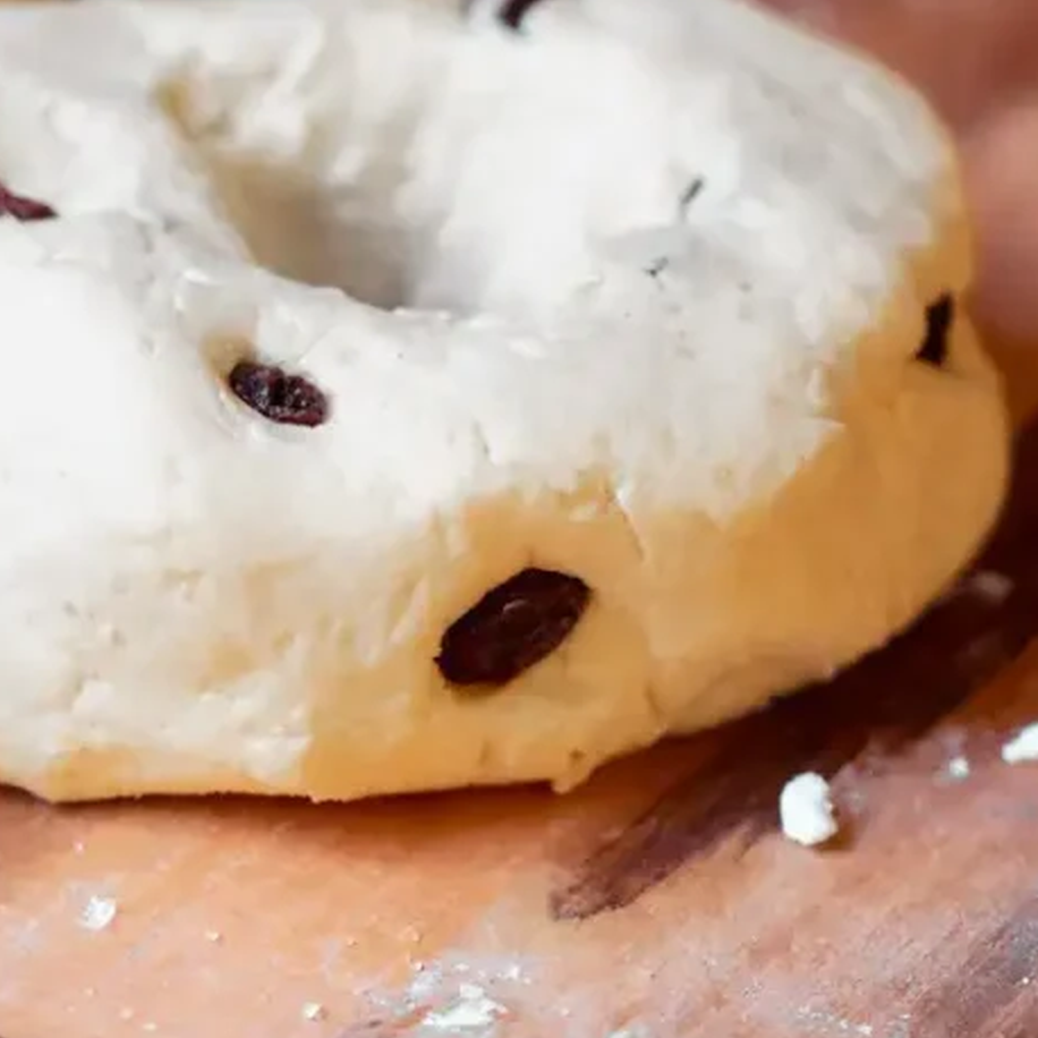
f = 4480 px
Query: Can you estimate how long the raisin at <513, 626> is?
Result: I'd guess 0.012 m.
Query: Compute the depth of the raisin at <513, 626> in camera coordinates.
Result: Roughly 0.324 m.
Query: what depth is the raisin bagel at <377, 375> at
Result: 0.326 m from the camera.
